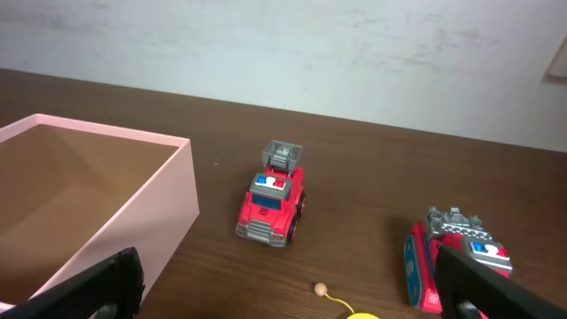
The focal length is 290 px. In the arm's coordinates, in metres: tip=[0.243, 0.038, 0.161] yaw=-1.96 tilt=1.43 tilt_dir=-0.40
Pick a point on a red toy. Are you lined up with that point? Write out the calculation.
Red toy: pixel (272, 208)
Where the gripper would land, going straight down: below the image
Offset right in the image: about -0.003 m
Offset up in the image: about 0.164 m
Image right, in the arm's axes = (cos(yaw), sin(yaw)) = (cos(-1.96), sin(-1.96)) = (-0.379, -0.925)
Image up, in the arm's axes = (-sin(yaw), cos(yaw)) = (0.925, -0.379)
Move = offset right * image right + offset up * image up = -0.003 * (-0.379, -0.925) + 0.164 * (0.925, -0.379) = (0.153, -0.059) m
Goal = tip + move = (0.243, 0.038) + (0.153, -0.059) = (0.396, -0.021) m
Length of the move = sqrt(0.153^2 + (-0.059)^2) = 0.164 m
Lined up (within 0.02 m)? 0.164 >= 0.02, so no
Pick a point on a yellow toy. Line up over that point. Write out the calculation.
Yellow toy: pixel (322, 291)
Where the gripper would land, going straight down: below the image
Offset right in the image: about 0.049 m
Offset up in the image: about 0.099 m
Image right, in the arm's axes = (cos(yaw), sin(yaw)) = (cos(-1.96), sin(-1.96)) = (-0.379, -0.925)
Image up, in the arm's axes = (-sin(yaw), cos(yaw)) = (0.925, -0.379)
Move = offset right * image right + offset up * image up = 0.049 * (-0.379, -0.925) + 0.099 * (0.925, -0.379) = (0.073, -0.083) m
Goal = tip + move = (0.243, 0.038) + (0.073, -0.083) = (0.316, -0.045) m
Length of the move = sqrt(0.073^2 + (-0.083)^2) = 0.111 m
Lined up already (within 0.02 m)? 0.111 >= 0.02, so no
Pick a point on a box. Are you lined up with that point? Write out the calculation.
Box: pixel (99, 191)
Where the gripper would land, going straight down: below the image
Offset right in the image: about -0.218 m
Offset up in the image: about 0.215 m
Image right, in the arm's axes = (cos(yaw), sin(yaw)) = (cos(-1.96), sin(-1.96)) = (-0.379, -0.925)
Image up, in the arm's axes = (-sin(yaw), cos(yaw)) = (0.925, -0.379)
Move = offset right * image right + offset up * image up = -0.218 * (-0.379, -0.925) + 0.215 * (0.925, -0.379) = (0.281, 0.120) m
Goal = tip + move = (0.243, 0.038) + (0.281, 0.120) = (0.524, 0.158) m
Length of the move = sqrt(0.281^2 + 0.120^2) = 0.306 m
Lined up (within 0.02 m)? 0.306 >= 0.02, so no
